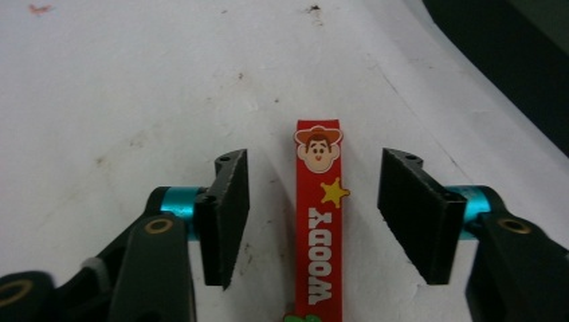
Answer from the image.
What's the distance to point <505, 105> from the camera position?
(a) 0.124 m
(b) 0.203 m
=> a
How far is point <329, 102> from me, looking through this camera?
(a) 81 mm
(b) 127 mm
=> b
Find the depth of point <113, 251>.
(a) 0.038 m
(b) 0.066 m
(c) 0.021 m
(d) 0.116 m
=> b
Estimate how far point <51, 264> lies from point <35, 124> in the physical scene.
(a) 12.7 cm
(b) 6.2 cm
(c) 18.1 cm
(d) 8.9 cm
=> b
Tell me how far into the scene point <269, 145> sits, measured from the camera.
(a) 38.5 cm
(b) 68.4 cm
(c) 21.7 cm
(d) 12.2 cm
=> d
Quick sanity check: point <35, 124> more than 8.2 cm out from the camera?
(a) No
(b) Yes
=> b
